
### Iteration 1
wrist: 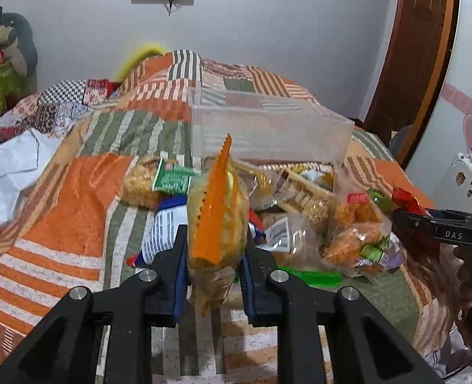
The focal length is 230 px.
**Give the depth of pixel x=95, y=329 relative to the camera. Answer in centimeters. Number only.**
5.6

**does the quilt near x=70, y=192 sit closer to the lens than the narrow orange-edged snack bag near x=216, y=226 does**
No.

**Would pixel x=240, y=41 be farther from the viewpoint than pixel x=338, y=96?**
No.

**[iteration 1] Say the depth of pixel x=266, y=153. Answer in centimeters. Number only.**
32.9


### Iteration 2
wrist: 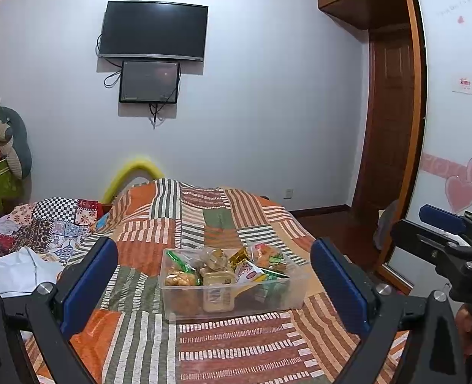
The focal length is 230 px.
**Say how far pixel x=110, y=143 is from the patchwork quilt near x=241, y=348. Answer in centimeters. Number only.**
153.4

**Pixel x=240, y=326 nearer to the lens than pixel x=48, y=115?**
Yes.

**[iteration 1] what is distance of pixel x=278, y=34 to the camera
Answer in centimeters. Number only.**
143.3

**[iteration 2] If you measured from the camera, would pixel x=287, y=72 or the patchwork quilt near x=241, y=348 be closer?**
patchwork quilt near x=241, y=348

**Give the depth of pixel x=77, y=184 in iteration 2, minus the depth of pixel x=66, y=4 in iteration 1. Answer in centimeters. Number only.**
60.9

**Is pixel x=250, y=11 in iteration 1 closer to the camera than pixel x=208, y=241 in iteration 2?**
No.

